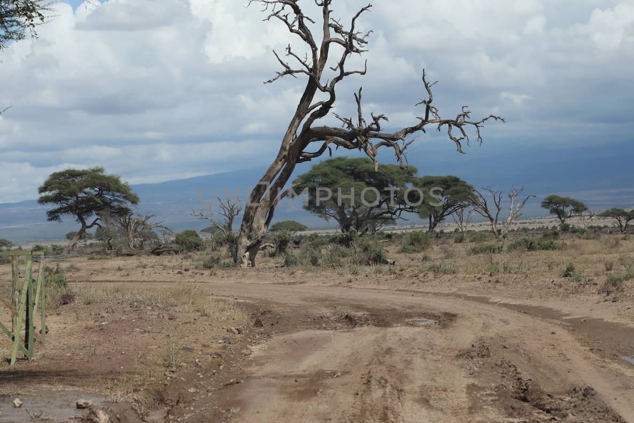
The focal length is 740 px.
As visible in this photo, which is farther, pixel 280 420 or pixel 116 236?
pixel 116 236

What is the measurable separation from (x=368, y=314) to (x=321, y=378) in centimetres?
627

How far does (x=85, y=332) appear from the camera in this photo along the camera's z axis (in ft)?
44.0

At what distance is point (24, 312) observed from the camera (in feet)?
38.7

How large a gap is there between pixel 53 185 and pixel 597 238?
35693 mm

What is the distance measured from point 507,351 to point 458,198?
50798mm

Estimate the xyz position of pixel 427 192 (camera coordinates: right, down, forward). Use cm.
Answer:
(926, -164, 6194)

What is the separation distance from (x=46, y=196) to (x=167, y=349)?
43746 millimetres

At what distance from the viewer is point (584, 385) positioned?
922 centimetres

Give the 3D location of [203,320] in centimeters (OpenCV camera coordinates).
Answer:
(-230, 221, 1496)

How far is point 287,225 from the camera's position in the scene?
75.2m

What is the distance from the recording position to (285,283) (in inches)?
957

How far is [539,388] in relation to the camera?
909 cm

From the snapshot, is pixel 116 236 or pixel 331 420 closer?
pixel 331 420

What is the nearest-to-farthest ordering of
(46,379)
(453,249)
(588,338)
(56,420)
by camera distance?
(56,420), (46,379), (588,338), (453,249)

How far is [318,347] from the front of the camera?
12401mm

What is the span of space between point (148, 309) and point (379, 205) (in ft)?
129

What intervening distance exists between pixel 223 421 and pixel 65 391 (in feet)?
7.46

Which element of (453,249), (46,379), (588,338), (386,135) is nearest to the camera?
(46,379)

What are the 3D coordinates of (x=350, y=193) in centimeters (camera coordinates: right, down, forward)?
(245, -134, 5379)

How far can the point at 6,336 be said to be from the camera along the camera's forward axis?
13.3m

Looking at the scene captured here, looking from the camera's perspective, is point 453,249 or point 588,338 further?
point 453,249

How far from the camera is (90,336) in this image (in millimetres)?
12867
